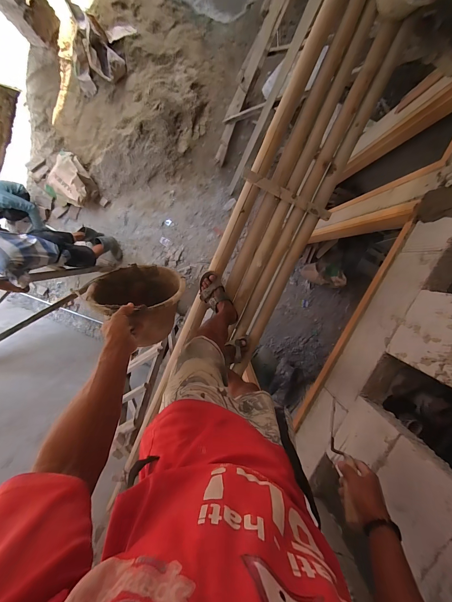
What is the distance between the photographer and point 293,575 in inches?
9.16

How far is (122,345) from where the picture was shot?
512mm

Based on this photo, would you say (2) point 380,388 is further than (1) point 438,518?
Yes

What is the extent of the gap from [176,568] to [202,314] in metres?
1.04

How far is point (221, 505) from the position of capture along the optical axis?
0.888ft

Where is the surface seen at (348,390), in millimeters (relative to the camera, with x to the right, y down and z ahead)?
(436, 317, 944)

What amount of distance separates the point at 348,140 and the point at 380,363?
3.202ft

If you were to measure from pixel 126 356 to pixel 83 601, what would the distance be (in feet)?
1.21

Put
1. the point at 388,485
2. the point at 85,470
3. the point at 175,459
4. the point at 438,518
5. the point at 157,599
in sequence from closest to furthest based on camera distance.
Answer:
the point at 157,599
the point at 85,470
the point at 175,459
the point at 438,518
the point at 388,485

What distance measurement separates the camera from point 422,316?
78.6 cm

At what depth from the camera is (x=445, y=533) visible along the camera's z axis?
514 mm

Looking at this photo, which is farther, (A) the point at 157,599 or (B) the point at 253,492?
(B) the point at 253,492

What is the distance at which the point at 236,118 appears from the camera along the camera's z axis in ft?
7.14

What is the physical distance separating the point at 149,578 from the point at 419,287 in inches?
38.69

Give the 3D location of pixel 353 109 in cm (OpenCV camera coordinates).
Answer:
(55.9, -84.1, 116.2)

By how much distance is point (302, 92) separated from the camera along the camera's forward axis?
110.3 centimetres

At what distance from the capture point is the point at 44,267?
2085 millimetres

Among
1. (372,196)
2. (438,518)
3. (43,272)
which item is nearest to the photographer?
(438,518)

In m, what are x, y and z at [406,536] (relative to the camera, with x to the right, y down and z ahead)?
(0.381, 0.499, 0.562)

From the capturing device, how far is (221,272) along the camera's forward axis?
47.08 inches

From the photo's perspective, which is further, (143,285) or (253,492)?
(143,285)

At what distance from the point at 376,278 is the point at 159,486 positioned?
3.459 ft

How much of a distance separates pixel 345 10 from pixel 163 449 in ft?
5.74
